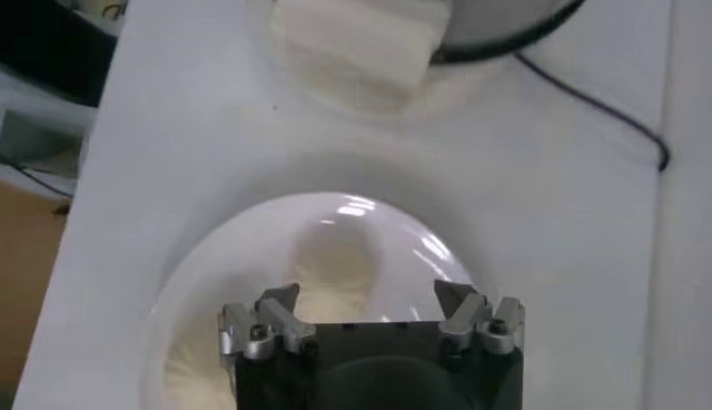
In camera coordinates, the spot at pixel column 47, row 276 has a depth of 1.015 metres.
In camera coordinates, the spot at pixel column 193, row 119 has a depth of 0.361 metres.
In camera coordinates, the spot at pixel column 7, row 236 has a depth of 1.011 metres.
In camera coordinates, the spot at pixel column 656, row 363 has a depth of 0.385 metres.
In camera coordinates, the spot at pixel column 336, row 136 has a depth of 0.377 metres.
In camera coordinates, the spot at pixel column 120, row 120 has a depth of 0.352 metres.
